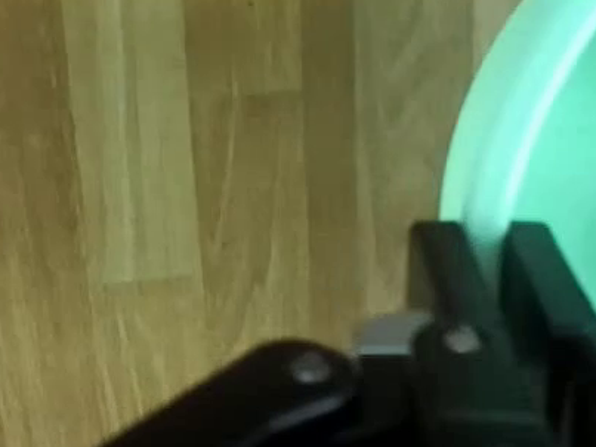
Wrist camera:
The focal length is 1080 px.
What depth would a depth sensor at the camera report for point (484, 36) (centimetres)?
26.0 cm.
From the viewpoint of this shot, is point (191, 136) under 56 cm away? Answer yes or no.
Yes.
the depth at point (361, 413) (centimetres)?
12.3 cm.
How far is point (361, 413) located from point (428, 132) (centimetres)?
15.3 cm.
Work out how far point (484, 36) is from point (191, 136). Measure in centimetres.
7.5 cm.
